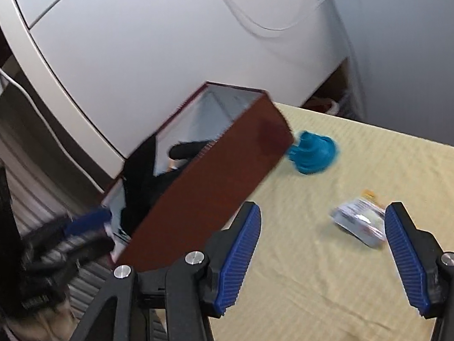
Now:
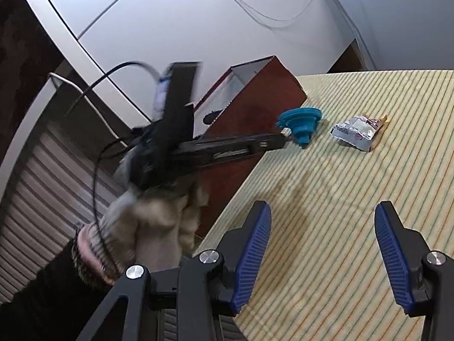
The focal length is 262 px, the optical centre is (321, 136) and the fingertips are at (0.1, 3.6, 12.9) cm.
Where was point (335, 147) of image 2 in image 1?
[332, 230]
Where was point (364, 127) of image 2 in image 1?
[374, 220]
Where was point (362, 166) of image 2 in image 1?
[367, 266]
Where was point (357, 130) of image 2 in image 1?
[366, 223]
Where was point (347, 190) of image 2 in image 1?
[349, 294]
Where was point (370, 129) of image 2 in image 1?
[381, 223]
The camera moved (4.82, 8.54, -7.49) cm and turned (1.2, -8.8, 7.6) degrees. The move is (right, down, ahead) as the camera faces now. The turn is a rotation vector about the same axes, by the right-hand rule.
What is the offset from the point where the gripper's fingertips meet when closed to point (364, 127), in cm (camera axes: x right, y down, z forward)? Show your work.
Same point in image 1: (374, 220)
Lens distortion: small
Corrected for the turn = (374, 220) rotated by (-1.2, 8.8, -7.6) degrees = (430, 219)
Disparity in y = 219 − 127 = 92 px
Pixels from centre = 219 − 136 = 83 px
Depth = (focal length × move down − pixels from centre × move ahead) / disparity = (262 × 8.54 − 83 × (-7.49)) / 92 = (2237.48 − (-621.67)) / 92 = 2859.15 / 92 = 31.1 cm
Right of the camera = (x − centre x) × depth / focal length = (364 − 321) × 31.1 / 262 = 5.1 cm
Down from the camera = (y − centre y) × depth / focal length = (127 − 136) × 31.1 / 262 = -1.1 cm
From the fingertips = (right, down, depth) − fingertips = (5.1, -1.1, 31.1) − (0.1, 3.6, 12.9) = (5.0, -4.7, 18.2) cm
Between the fingers? no
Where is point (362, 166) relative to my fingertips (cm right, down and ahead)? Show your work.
Same point in image 1: (367, 266)
Lens distortion: too large to triangulate
Depth ≈ 28.5 cm
Right of the camera = (x − centre x) × depth / focal length = (362 − 321) × 28.5 / 262 = 4.5 cm
Down from the camera = (y − centre y) × depth / focal length = (166 − 136) × 28.5 / 262 = 3.3 cm
From the fingertips = (right, down, depth) − fingertips = (4.5, 3.3, 28.5) − (0.1, 3.6, 12.9) = (4.4, -0.3, 15.6) cm
Between the fingers? no
